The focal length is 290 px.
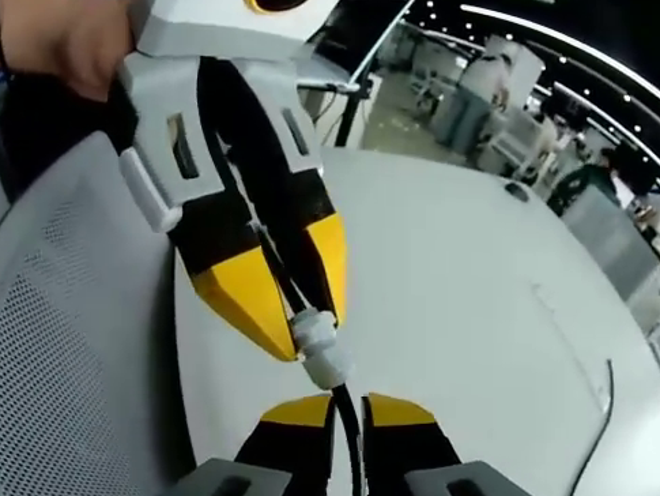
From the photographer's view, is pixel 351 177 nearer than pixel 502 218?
Yes

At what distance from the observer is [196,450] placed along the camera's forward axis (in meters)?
0.174

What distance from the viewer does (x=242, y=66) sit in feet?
0.348

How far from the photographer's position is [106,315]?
199mm

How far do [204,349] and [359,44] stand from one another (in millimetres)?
623

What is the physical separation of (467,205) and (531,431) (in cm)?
50.7

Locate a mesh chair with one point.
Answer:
[40,380]

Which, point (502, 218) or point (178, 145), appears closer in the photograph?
point (178, 145)

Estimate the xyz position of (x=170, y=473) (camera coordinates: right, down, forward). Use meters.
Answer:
(-0.136, 0.187, 0.158)

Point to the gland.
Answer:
[319,344]

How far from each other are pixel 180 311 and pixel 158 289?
47mm

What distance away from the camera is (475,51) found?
3687mm

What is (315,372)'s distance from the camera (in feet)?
0.363

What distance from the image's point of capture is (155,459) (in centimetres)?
15.9

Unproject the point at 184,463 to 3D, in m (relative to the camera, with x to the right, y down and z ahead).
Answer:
(-0.127, 0.183, 0.171)

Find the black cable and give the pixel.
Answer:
(357, 478)

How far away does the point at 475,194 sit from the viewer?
68.9 cm

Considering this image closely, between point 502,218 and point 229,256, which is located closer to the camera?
point 229,256

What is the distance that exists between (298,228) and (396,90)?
16.751 feet

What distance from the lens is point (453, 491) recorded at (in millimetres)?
42
